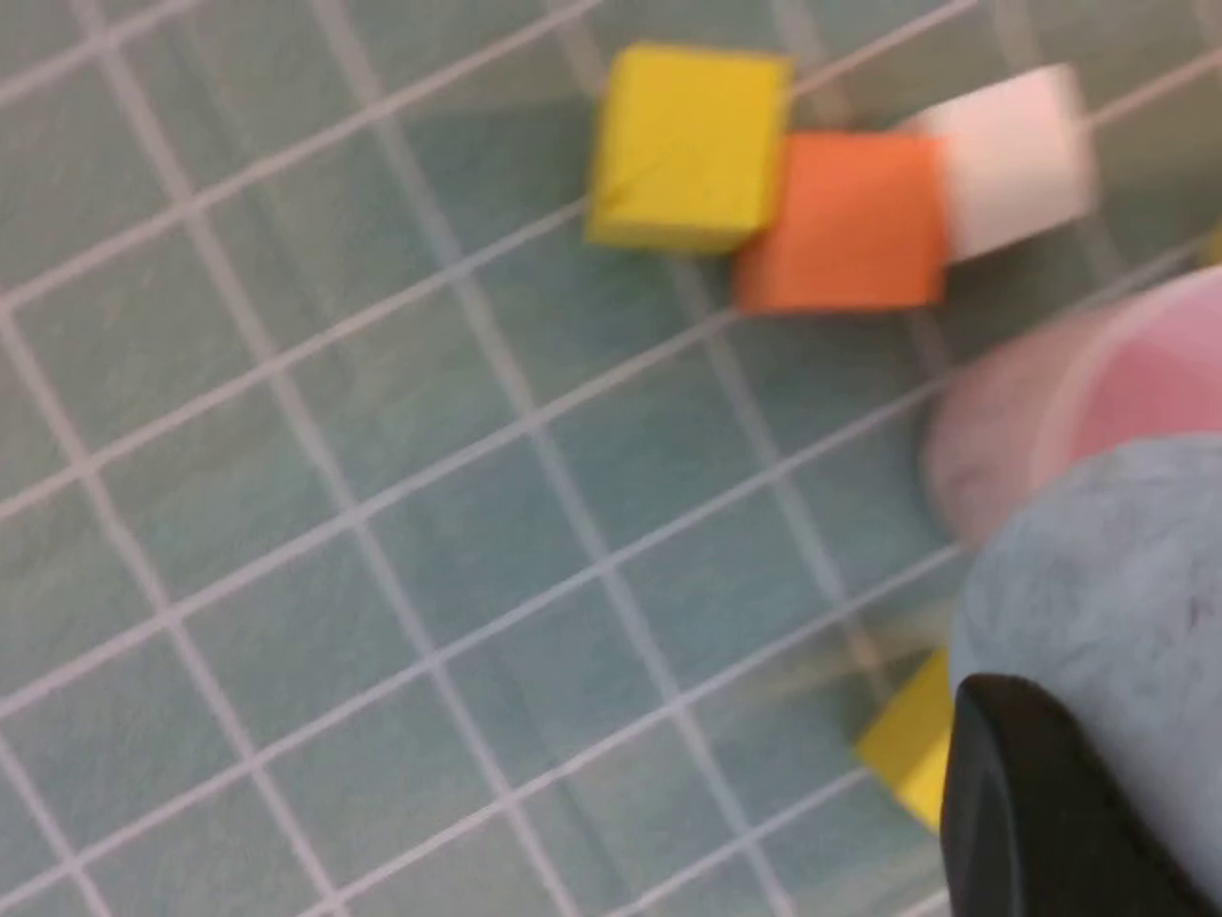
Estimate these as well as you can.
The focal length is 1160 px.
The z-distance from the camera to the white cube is 25.6 cm.
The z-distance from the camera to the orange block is 25.3 cm.
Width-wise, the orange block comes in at 3.8 cm.
